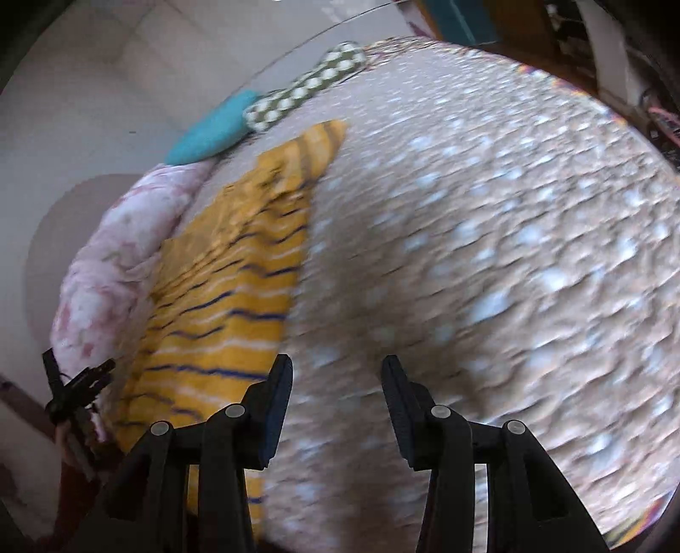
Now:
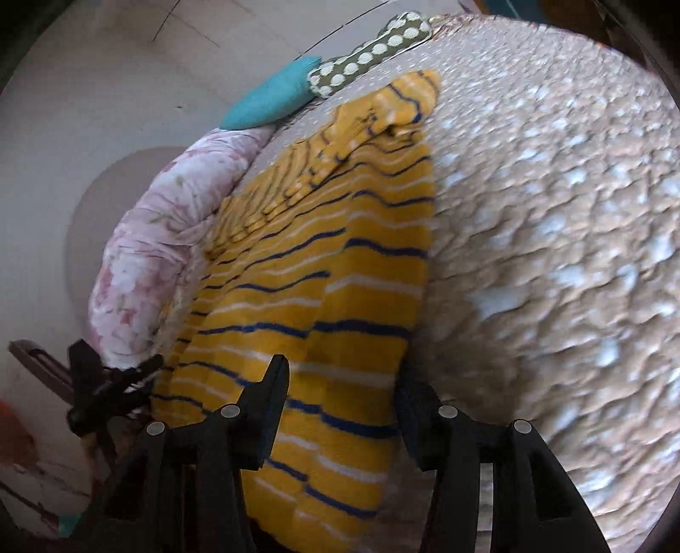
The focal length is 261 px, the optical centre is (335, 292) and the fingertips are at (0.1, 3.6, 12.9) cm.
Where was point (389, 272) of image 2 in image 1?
[254, 333]
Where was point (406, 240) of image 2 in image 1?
[270, 307]
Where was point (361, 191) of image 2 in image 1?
[245, 265]
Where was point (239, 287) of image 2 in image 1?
[171, 334]
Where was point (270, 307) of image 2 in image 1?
[191, 353]
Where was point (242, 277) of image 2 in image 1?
[176, 323]
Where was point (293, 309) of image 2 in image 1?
[204, 356]
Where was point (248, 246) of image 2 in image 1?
[182, 293]
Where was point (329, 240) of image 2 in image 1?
[229, 301]
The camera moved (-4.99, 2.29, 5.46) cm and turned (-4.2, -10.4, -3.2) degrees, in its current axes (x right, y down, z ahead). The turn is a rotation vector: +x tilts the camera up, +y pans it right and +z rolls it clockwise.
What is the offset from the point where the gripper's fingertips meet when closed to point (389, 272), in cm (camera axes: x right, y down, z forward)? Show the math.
Same point in image 1: (254, 333)
Lens distortion: small
Corrected for the turn = (254, 333) rotated by (4.2, 10.4, 3.2) degrees = (303, 309)
Disparity in x = 303 - 389 = -86 px
Pixels from centre = 303 - 335 = -32 px
Depth = (focal length × move right - pixels from centre × move ahead) / disparity = (261 × (-4.99) - (-32) × 5.46) / (-86) = (-1302.39 - (-174.72)) / (-86) = -1127.67 / (-86) = 13.1 cm
Right of the camera = (x - centre x) × depth / focal length = (389 - 335) × 13.1 / 261 = 2.7 cm
Down from the camera = (y - centre y) × depth / focal length = (272 - 292) × 13.1 / 261 = -1.0 cm
From the fingertips = (right, down, depth) - fingertips = (2.7, -1.0, 13.1) - (0.1, 3.6, 12.9) = (2.6, -4.6, 0.2) cm
Between the fingers? no
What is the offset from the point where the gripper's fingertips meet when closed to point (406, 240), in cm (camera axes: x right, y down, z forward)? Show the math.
Same point in image 1: (270, 307)
Lens distortion: small
Corrected for the turn = (270, 307) rotated by (4.2, 10.4, 3.2) degrees = (319, 285)
Disparity in x = 319 - 406 = -87 px
Pixels from centre = 319 - 335 = -16 px
Depth = (focal length × move right - pixels from centre × move ahead) / disparity = (261 × (-4.99) - (-16) × 5.46) / (-87) = (-1302.39 - (-87.36)) / (-87) = -1215.03 / (-87) = 14.0 cm
Right of the camera ≈ 3.9 cm
Down from the camera ≈ -2.9 cm
From the fingertips = (right, down, depth) - fingertips = (3.9, -2.9, 14.0) - (0.1, 3.6, 12.9) = (3.8, -6.5, 1.1) cm
Between the fingers? no
